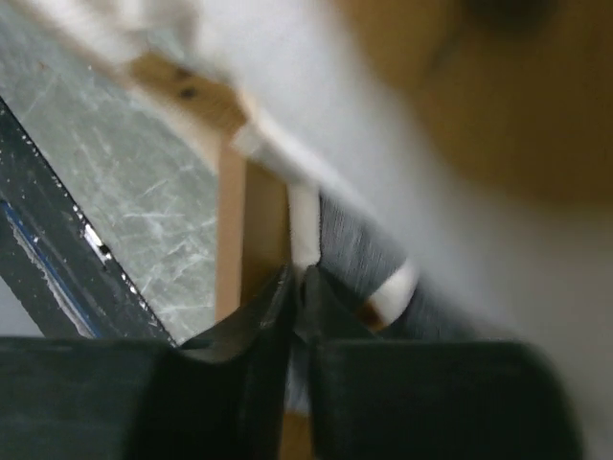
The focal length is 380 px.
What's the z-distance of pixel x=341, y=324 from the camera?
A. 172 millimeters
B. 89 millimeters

B

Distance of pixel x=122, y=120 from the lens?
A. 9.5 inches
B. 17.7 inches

A

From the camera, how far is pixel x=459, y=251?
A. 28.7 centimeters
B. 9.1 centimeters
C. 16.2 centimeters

C

